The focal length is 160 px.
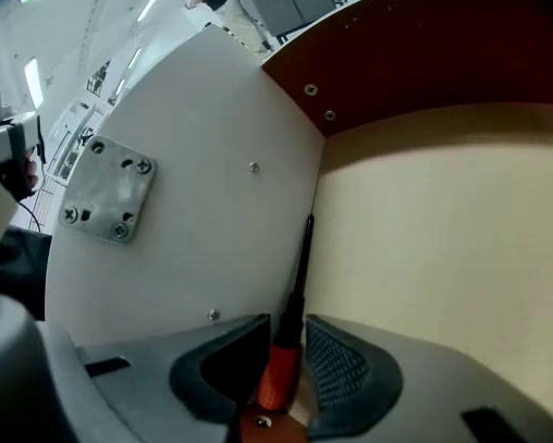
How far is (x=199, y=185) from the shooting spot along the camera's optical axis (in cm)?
8.2

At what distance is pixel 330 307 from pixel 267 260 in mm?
58

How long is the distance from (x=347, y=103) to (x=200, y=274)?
17.8 centimetres

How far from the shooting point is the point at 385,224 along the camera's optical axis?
0.326 feet

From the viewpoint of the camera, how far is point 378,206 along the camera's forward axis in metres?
0.11

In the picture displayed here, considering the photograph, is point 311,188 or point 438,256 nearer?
point 438,256

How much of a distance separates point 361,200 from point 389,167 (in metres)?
0.04

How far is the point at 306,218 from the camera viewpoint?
13.9 centimetres

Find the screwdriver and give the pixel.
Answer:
(277, 373)

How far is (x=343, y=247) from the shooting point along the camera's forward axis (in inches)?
4.56

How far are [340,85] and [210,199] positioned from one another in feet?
0.46

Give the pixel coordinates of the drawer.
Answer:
[458, 235]

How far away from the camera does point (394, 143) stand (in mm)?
112

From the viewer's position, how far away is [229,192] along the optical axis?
0.09 m

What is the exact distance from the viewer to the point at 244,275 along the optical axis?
96 millimetres

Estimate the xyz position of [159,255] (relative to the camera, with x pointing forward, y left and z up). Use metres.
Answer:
(0.067, 0.055, -0.015)

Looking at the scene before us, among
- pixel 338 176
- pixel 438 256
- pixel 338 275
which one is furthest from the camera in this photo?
pixel 338 176

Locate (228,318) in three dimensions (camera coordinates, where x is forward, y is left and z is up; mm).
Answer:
(94, 32, -62)

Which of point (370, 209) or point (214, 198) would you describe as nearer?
point (214, 198)
